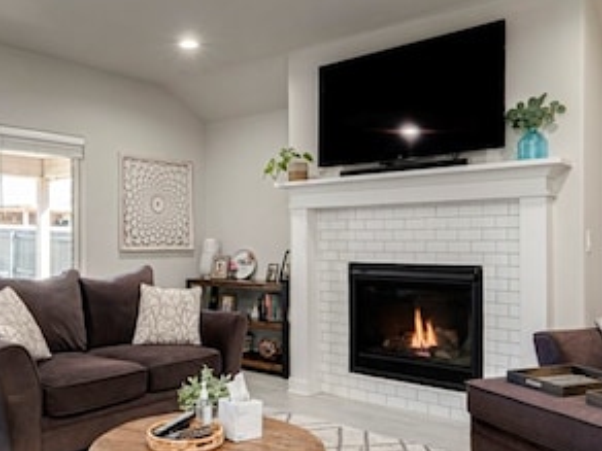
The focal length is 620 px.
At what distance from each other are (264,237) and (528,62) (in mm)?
2725

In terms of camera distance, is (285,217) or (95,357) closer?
(95,357)

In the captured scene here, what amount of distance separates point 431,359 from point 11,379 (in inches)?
104

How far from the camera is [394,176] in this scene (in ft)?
13.6

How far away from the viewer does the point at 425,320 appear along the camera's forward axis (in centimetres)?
428

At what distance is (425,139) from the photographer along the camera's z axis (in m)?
4.13

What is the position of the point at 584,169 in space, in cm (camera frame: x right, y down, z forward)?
(156, -30, 366)

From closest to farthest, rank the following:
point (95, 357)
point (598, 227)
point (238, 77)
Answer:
point (95, 357)
point (598, 227)
point (238, 77)

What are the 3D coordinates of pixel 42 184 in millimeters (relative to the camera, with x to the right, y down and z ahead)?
(-2121, -333, 4897)

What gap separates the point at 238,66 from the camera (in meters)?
5.20

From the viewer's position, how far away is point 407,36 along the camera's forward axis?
4307 millimetres

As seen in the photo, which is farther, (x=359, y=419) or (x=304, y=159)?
(x=304, y=159)

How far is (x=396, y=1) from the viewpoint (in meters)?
3.93

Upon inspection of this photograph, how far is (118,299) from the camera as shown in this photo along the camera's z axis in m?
3.93

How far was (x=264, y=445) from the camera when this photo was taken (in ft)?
6.88

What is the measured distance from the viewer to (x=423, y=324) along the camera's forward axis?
4.29 metres

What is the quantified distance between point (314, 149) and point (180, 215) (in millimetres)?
1811

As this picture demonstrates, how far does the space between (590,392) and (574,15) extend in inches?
85.2

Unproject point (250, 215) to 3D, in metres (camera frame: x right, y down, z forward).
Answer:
(-0.49, -0.09, 5.82)

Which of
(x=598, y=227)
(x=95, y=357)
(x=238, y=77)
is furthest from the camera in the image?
(x=238, y=77)

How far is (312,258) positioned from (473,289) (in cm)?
118

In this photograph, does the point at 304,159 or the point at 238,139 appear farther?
the point at 238,139

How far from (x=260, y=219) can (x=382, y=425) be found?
2.48 meters
